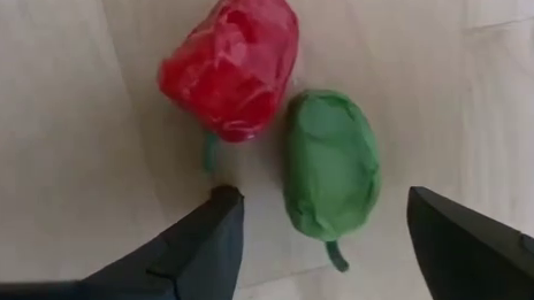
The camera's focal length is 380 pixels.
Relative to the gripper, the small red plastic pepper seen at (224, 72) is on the left.
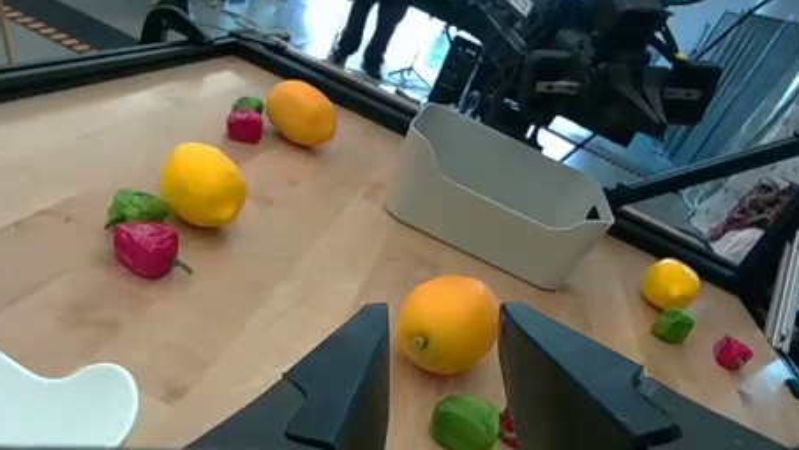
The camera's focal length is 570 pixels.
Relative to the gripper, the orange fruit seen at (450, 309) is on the right.
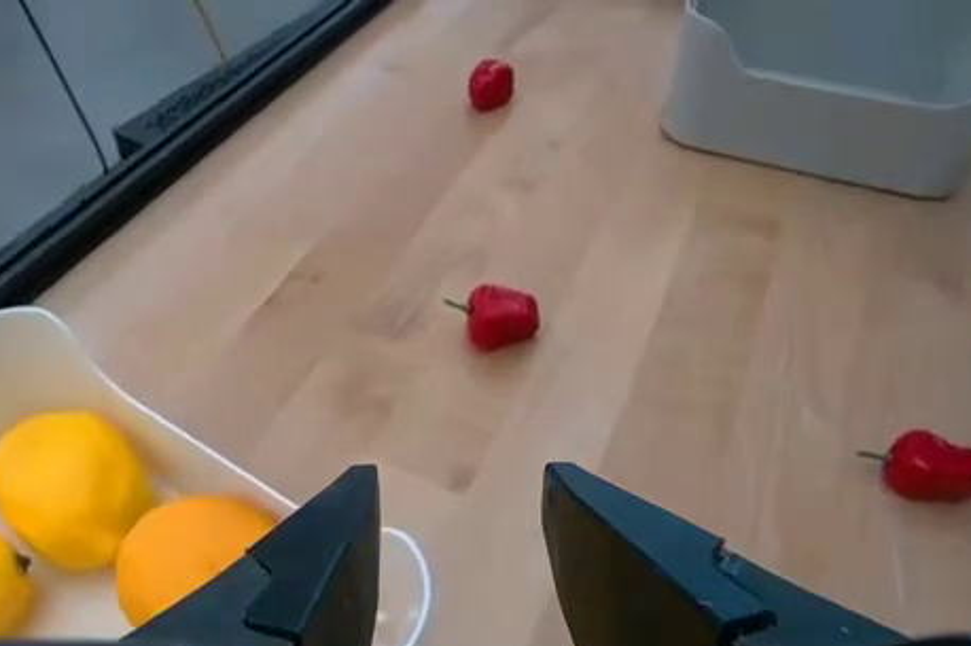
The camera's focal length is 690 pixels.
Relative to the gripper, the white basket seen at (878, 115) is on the right.
